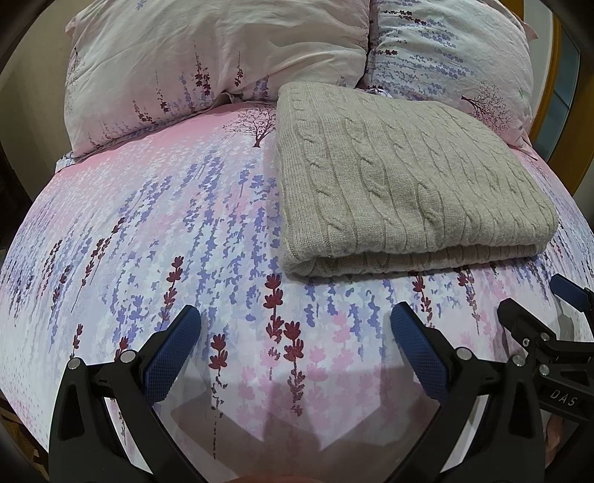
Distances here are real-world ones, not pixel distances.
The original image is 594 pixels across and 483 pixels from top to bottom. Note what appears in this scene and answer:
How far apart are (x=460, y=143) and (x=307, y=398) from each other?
8.12 inches

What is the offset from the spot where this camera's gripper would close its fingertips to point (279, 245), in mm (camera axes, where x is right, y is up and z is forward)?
(-9, 33, 0)

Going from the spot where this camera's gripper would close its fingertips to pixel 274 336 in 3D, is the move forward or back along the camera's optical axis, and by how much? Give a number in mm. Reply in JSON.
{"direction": "back", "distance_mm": 31}

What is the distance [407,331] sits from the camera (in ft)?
0.282

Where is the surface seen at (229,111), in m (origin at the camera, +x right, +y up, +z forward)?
(-0.089, 0.174, 0.262)

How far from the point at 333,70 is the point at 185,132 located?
0.687ft

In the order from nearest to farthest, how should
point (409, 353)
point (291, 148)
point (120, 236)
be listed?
point (409, 353) → point (291, 148) → point (120, 236)

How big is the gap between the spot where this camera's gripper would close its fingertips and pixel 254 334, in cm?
3.7

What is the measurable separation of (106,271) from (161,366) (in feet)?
0.367

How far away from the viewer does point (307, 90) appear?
6.29 inches

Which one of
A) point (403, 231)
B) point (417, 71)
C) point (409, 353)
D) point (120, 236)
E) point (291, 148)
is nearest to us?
point (409, 353)

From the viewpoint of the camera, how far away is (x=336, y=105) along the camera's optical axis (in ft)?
0.462

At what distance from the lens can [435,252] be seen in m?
0.114

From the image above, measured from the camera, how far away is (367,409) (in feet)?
0.252

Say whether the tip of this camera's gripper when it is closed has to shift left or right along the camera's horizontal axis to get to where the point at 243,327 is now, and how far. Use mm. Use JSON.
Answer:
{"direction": "left", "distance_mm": 25}

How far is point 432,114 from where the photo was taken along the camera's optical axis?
0.178m

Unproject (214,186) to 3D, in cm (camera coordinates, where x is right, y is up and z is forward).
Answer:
(-6.5, 4.4, 17.2)

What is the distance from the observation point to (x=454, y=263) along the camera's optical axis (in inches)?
4.64

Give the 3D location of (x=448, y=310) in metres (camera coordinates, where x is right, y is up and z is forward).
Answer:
(0.087, -0.039, 0.105)

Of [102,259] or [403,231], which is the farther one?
[102,259]

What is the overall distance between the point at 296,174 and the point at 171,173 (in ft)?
0.478

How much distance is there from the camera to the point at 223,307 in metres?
0.111

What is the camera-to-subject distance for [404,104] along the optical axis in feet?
0.578

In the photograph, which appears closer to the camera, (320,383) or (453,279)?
(320,383)

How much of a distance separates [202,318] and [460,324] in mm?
142

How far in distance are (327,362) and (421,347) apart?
0.137ft
